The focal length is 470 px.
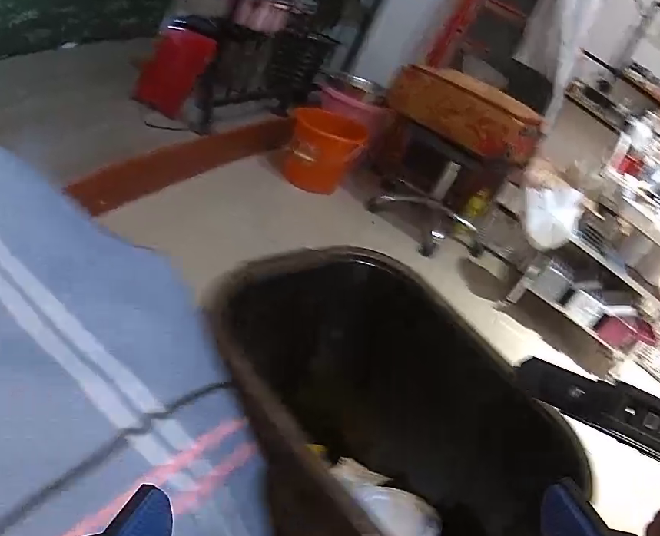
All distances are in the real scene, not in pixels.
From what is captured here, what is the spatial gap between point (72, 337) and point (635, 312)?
1.706m

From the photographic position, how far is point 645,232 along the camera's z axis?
124.1 centimetres

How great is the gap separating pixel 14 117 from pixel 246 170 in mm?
908

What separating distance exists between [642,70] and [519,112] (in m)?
0.782

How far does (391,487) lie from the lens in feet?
1.510

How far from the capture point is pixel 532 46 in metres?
1.654

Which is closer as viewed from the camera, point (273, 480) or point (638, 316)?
point (273, 480)

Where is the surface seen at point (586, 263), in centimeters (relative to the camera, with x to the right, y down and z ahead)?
(89.1, -4.8, 148.6)

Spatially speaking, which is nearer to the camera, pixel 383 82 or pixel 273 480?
pixel 273 480

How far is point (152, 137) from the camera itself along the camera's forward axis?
145.9 cm

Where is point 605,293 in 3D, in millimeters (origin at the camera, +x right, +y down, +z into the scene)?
(943, 55, 1434)

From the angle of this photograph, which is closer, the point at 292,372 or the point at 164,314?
the point at 164,314

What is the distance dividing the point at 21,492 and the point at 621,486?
150.1 centimetres

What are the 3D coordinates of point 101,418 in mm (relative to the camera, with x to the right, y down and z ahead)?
(-91, 55, 163)

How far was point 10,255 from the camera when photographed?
215mm

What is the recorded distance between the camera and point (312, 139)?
167.6cm

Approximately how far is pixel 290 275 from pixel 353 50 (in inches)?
84.90

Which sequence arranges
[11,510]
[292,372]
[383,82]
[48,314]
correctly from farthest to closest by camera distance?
[383,82]
[292,372]
[48,314]
[11,510]

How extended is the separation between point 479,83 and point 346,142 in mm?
540

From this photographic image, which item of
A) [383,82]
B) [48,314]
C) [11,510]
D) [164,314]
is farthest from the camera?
[383,82]

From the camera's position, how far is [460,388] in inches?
15.18

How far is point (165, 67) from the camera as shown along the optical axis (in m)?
1.572

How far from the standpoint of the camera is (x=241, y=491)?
18.3 centimetres
